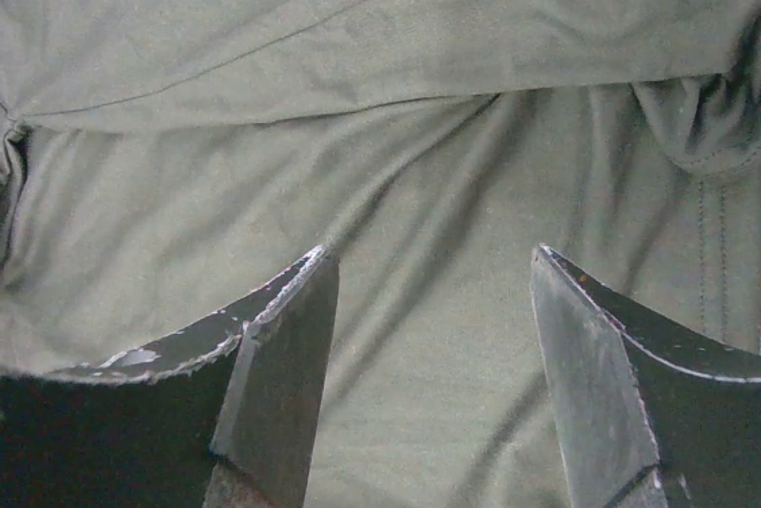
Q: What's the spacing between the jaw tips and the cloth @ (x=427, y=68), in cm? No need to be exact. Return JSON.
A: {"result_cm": 10}
